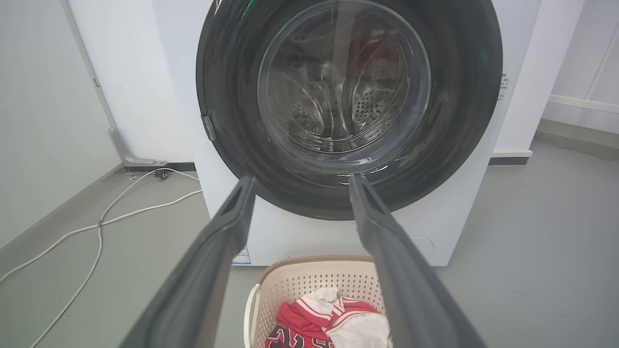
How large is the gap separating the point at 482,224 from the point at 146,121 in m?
1.445

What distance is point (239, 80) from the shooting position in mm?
407

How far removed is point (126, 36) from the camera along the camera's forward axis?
36.04 inches

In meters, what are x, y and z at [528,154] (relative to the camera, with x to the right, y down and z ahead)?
(1.056, -0.061, 1.091)

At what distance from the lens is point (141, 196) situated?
1044 millimetres

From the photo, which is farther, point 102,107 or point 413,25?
point 102,107

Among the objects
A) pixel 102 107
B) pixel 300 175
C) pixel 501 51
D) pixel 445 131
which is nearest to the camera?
pixel 501 51

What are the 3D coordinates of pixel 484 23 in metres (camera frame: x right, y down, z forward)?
(0.249, -0.202, 0.320)

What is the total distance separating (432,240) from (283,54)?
0.544m

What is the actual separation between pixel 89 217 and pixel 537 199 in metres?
1.782

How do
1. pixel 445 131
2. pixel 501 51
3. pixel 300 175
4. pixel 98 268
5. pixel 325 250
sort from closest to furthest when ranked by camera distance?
1. pixel 501 51
2. pixel 445 131
3. pixel 300 175
4. pixel 325 250
5. pixel 98 268

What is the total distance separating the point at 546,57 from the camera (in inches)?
34.99

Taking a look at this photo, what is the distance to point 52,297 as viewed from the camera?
0.625 metres

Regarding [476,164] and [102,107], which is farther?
[102,107]

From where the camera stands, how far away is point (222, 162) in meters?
0.495

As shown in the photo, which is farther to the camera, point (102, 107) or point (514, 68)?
point (102, 107)

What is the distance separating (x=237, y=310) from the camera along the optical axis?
0.581m

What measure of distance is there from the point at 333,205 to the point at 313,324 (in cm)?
25.7

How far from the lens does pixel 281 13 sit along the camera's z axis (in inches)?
14.21

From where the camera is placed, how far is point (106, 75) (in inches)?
39.31

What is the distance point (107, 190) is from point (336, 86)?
3.983ft

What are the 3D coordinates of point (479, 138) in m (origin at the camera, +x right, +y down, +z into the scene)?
(0.298, -0.050, 0.404)

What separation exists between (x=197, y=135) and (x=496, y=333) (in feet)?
2.547
